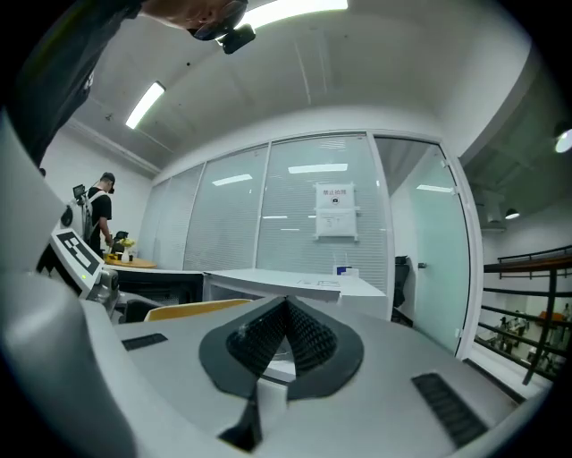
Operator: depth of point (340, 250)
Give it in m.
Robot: approximately 0.986 m
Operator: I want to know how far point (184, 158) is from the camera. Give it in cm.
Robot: approximately 205.7 cm
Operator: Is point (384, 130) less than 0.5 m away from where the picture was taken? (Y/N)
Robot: N
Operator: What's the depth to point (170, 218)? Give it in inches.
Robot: approximately 70.2 in
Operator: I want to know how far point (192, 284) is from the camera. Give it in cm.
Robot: approximately 28.5 cm
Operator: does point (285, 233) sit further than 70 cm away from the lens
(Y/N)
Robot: Y
